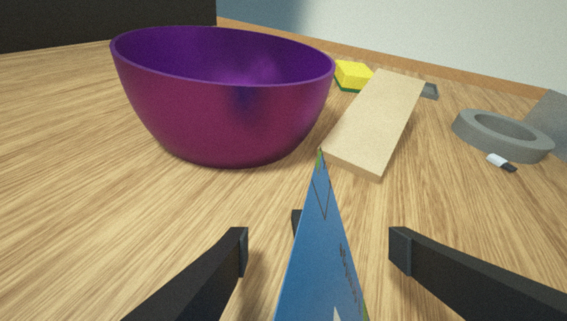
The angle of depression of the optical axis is 37°.
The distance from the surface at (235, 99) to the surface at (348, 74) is 12.5 in.
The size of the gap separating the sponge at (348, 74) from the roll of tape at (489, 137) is 5.4 in.
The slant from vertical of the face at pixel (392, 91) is 75°.
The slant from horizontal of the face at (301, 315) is 63°.
